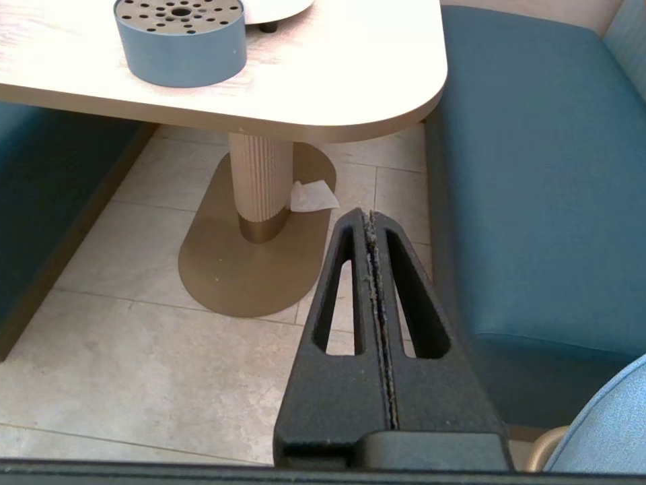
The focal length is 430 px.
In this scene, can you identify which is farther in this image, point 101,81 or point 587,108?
point 587,108

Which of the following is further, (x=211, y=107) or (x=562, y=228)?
(x=562, y=228)

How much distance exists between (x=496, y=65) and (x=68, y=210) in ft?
3.736

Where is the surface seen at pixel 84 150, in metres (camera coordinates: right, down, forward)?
(-0.603, -0.232, 1.096)

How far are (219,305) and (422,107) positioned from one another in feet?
2.728

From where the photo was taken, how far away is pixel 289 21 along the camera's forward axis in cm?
51.7

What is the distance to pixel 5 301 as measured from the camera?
36.03 inches

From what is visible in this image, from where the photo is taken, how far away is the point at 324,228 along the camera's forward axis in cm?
129.4

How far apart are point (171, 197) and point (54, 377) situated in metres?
0.592

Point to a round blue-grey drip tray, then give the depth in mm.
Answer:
(182, 40), 380 mm

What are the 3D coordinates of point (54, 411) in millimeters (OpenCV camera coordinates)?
(-578, 365, 928)

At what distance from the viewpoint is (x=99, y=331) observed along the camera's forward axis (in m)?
1.041

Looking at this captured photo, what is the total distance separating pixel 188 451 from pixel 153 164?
3.008ft

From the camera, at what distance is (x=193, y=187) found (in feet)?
4.507

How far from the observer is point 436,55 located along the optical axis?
0.480 metres

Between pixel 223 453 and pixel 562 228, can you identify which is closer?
pixel 562 228

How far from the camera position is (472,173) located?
827 millimetres

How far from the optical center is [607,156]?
34.74 inches
